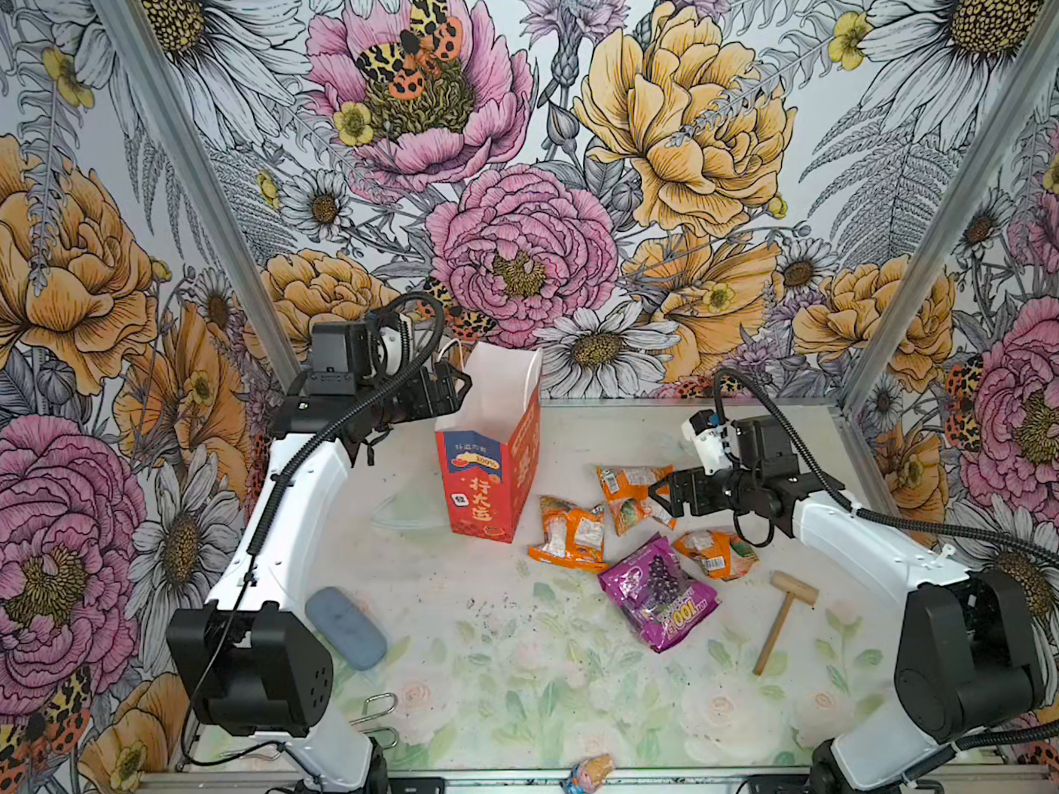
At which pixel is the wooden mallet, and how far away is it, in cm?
(795, 588), 94.2 cm
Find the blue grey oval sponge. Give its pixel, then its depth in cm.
(364, 646), 87.9 cm
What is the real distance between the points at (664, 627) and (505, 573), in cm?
28.7
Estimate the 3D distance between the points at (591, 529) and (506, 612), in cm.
20.3
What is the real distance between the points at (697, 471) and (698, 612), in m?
0.22
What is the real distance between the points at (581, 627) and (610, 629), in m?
0.05
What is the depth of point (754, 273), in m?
1.05
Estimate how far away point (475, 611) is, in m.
0.94
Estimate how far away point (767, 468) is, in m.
0.71
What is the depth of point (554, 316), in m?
1.11
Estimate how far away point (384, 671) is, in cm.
88.2
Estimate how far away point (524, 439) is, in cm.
88.3
